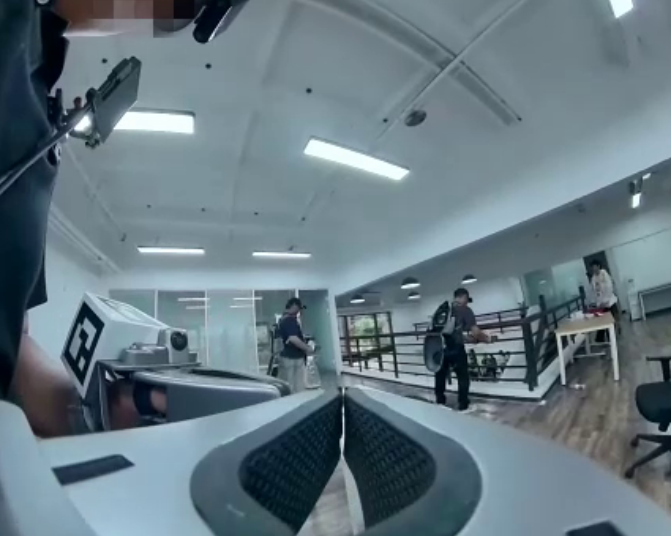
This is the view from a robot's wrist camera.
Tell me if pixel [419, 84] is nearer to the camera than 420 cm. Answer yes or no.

Yes

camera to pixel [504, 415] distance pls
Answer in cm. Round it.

About 198 cm

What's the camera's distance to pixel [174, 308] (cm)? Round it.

About 457 cm

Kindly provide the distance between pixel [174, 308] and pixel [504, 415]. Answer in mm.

About 5937 mm

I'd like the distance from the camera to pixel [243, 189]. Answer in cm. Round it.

About 375 cm

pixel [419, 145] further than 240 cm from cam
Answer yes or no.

Yes

